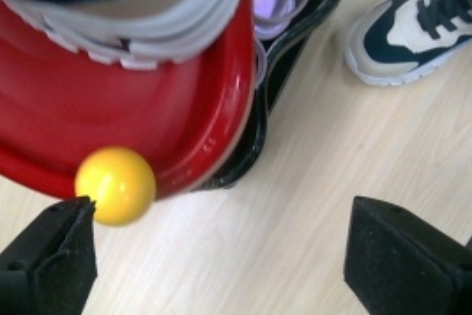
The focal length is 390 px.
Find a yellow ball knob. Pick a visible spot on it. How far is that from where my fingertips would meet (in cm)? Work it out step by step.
Where the fingertips would meet: pixel (215, 222), depth ~ 11.4 cm
Yellow ball knob: pixel (114, 186), depth ~ 14.4 cm
Ahead = object depth - fingertip depth = 14.4 - 11.4 = 3.0 cm
Right of the fingertips ~ -3.5 cm
Down from the fingertips ~ -1.1 cm
Distance = sqrt(ahead**2 + right**2 + down**2) = sqrt(3.0**2 + (-3.5)**2 + (-1.1)**2) = 4.7 cm
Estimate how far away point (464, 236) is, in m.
0.42
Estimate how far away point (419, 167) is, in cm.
43.0
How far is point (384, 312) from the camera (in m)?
0.09
